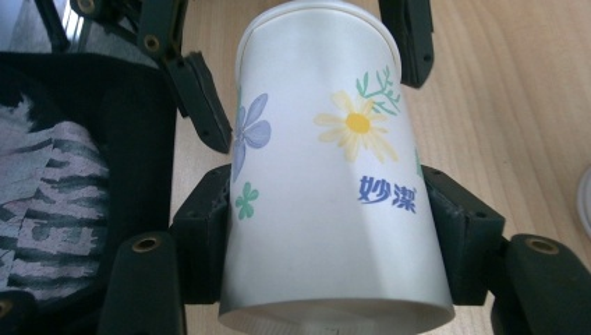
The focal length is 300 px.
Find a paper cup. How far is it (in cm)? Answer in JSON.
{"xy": [335, 271], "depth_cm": 5.4}
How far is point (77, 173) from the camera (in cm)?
22.1
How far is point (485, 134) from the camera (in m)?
0.185
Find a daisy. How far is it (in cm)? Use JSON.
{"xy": [356, 131], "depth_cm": 6.7}
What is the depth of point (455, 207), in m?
0.070
